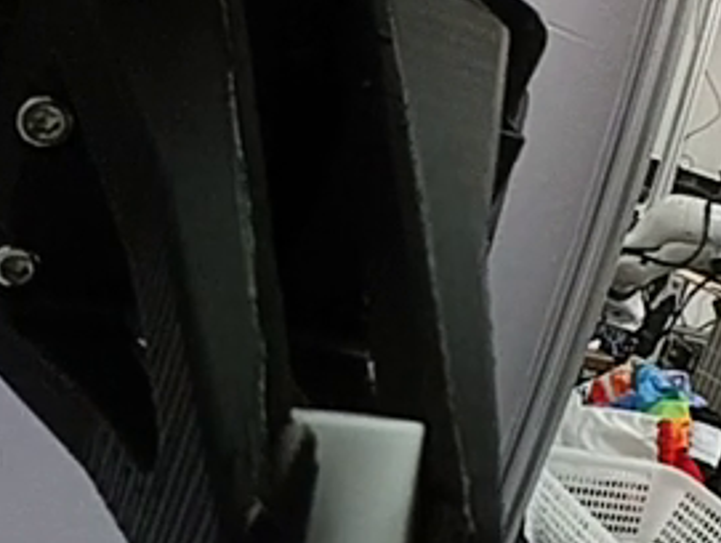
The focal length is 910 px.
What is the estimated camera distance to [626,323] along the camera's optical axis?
252.8cm

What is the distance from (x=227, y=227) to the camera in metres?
0.080

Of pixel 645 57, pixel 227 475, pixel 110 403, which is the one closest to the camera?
pixel 227 475

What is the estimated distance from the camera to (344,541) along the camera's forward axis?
0.236 ft

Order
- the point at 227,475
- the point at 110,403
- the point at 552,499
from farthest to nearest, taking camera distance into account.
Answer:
1. the point at 552,499
2. the point at 110,403
3. the point at 227,475

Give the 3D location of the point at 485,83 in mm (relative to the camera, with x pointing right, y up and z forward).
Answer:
(16, 23, 111)

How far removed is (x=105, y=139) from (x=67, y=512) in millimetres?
687

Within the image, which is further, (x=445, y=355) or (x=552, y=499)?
(x=552, y=499)

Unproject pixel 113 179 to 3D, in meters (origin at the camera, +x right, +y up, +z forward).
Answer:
(-0.024, 0.009, 0.086)

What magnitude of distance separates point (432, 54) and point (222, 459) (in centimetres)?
6.1

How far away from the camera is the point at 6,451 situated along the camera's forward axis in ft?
2.205

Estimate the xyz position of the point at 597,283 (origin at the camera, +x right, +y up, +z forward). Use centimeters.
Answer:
(21.0, -0.9, 78.6)

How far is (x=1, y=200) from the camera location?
4.23 inches

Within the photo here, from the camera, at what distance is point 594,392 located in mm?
1475

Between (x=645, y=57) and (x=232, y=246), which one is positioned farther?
(x=645, y=57)

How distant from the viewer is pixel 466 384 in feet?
0.265

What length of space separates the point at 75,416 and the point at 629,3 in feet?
2.364

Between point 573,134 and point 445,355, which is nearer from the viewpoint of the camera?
point 445,355

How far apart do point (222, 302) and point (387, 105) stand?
0.119 feet

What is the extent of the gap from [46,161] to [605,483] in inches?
42.72

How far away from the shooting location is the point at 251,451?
0.068 metres

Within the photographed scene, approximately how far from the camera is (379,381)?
0.087 metres
